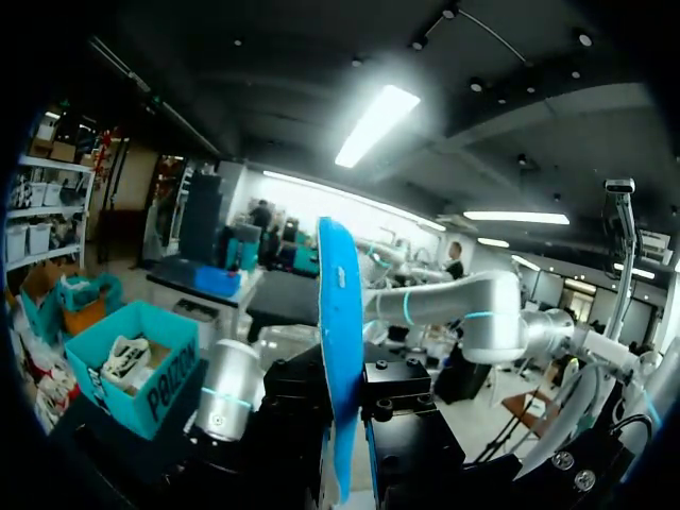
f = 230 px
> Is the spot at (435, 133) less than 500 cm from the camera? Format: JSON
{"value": true}
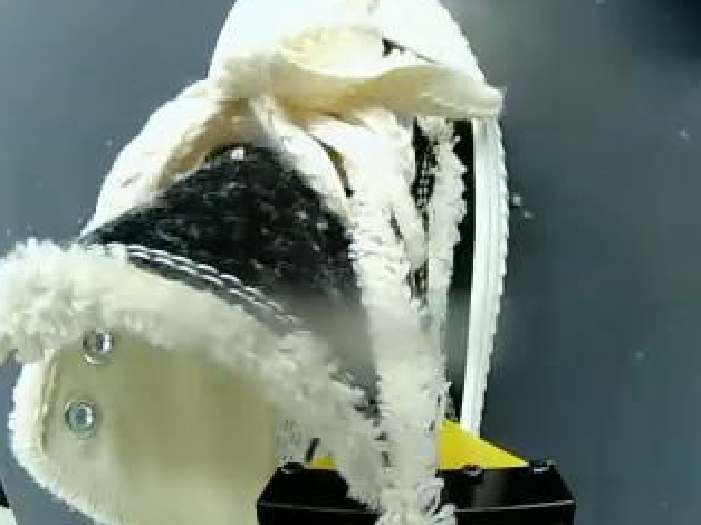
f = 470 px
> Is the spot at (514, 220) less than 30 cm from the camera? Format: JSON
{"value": true}
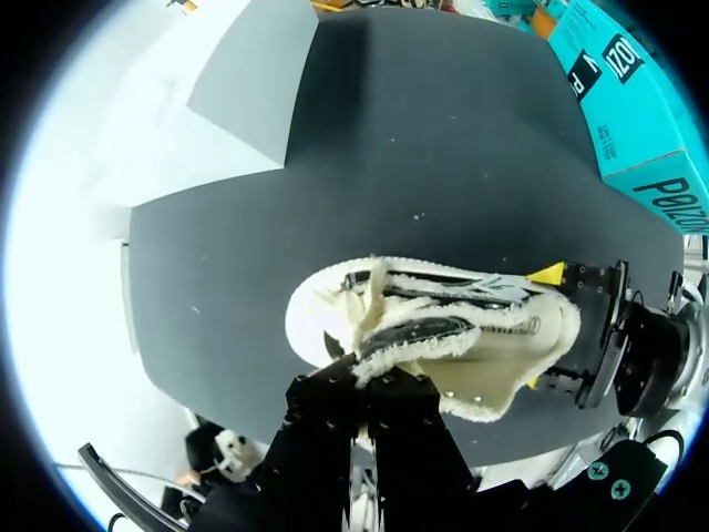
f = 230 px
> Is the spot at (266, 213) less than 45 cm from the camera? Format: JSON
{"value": true}
